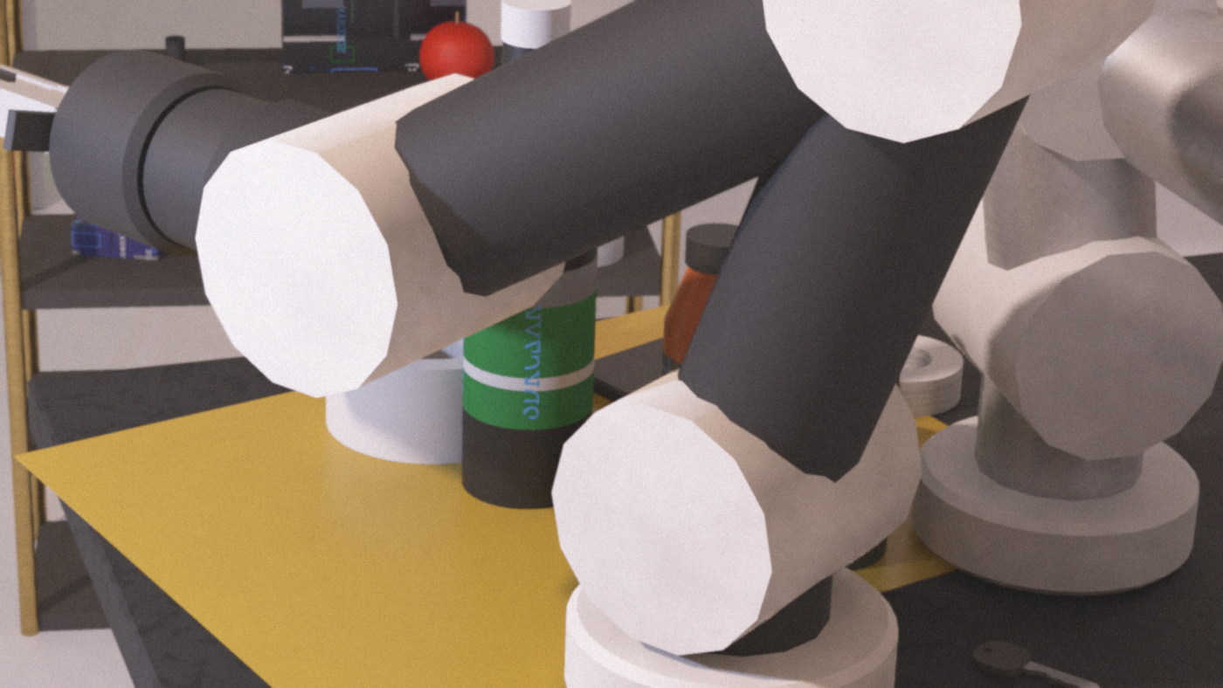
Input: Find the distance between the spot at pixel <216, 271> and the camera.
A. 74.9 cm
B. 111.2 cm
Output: B. 111.2 cm
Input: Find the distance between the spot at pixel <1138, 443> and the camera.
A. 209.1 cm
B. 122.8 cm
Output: B. 122.8 cm
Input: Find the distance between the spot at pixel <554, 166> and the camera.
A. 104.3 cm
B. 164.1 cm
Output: A. 104.3 cm
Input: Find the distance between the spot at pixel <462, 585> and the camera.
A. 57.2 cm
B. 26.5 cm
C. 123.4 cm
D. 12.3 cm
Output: C. 123.4 cm
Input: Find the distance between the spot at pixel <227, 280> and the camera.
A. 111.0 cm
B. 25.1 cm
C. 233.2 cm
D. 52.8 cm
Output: A. 111.0 cm
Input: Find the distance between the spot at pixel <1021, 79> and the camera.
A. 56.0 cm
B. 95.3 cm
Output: B. 95.3 cm
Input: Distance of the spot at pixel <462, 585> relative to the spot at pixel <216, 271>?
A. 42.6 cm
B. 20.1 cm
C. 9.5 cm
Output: B. 20.1 cm
